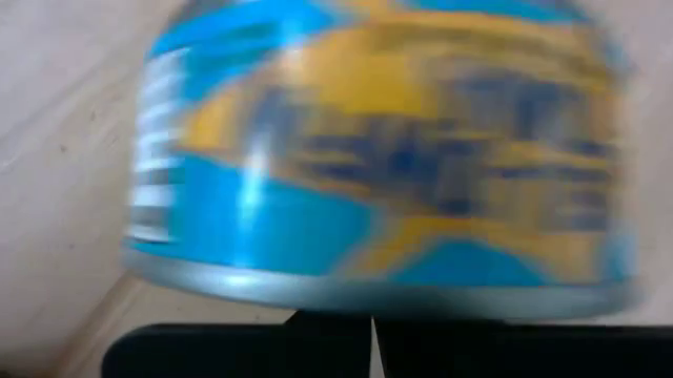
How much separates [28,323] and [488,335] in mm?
132

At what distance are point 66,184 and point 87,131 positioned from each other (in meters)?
0.018

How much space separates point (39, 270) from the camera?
0.342ft

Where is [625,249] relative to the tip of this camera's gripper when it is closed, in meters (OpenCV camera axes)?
(0.092, 0.002, 0.011)

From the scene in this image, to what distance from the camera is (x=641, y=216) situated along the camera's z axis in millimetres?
122

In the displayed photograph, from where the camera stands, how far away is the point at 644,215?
0.122m

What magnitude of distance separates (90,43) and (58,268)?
0.237 feet

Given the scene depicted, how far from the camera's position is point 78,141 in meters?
0.107

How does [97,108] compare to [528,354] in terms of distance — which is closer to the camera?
[528,354]

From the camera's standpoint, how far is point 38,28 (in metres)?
0.108

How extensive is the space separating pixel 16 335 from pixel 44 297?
0.044 ft

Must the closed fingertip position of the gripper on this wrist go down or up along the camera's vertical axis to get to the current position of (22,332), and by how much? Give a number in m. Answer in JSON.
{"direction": "down", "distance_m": 0.024}

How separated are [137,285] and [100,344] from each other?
2.1 centimetres

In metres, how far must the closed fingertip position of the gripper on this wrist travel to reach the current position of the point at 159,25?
0.101

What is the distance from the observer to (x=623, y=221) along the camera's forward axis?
0.397 ft

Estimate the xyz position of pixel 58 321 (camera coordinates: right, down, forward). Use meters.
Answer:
(-0.087, 0.040, 0.104)

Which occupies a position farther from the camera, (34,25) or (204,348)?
(34,25)

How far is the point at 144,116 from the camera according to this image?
10.3cm

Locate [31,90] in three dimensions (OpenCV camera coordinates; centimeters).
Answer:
(-9.8, -3.2, 10.7)

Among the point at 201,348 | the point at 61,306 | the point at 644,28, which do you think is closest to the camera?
the point at 201,348

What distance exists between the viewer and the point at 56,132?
0.107 m

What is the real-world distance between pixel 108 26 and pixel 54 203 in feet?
0.195

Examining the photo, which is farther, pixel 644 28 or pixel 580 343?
pixel 644 28

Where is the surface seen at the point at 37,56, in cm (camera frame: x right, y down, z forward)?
(-9.6, -4.3, 10.7)

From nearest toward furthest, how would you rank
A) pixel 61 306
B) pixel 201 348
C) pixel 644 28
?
pixel 201 348, pixel 61 306, pixel 644 28

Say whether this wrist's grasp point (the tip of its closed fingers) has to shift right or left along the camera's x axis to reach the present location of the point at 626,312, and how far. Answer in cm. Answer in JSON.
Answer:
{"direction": "right", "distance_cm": 9.2}

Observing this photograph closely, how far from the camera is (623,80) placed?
12.4 centimetres
